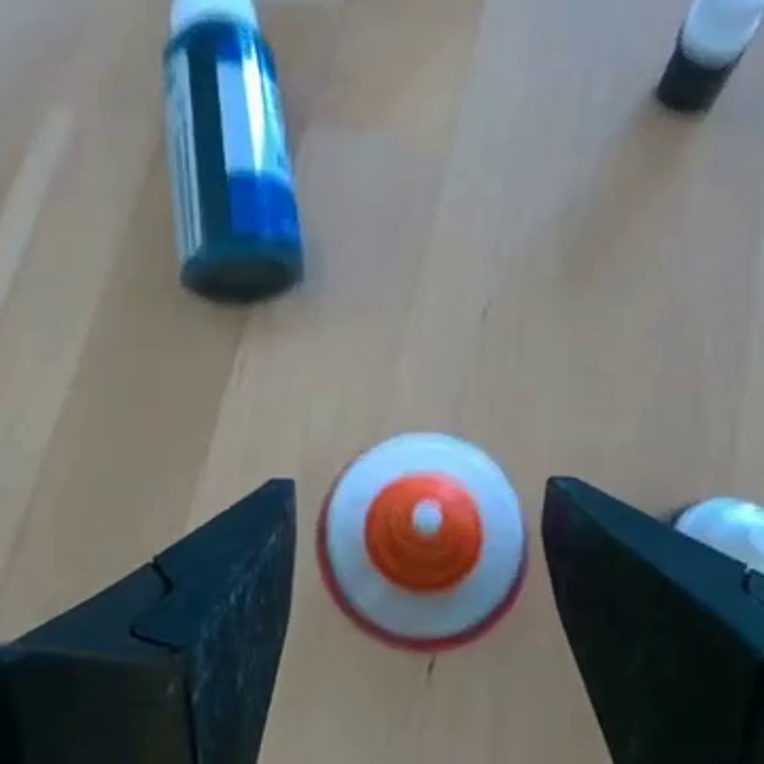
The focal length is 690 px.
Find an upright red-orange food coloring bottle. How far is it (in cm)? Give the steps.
Location: (421, 557)
Edge pixels: (422, 433), (422, 648)
Span in pixels = 648 - 433 = 215 px
True span ≈ 2.9 cm
Depth = focal length · true span / span in pixels = 690 · 2.9 / 215 = 9.3 cm
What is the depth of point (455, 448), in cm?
9.7
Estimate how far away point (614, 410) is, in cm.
18.8
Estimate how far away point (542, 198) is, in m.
0.207
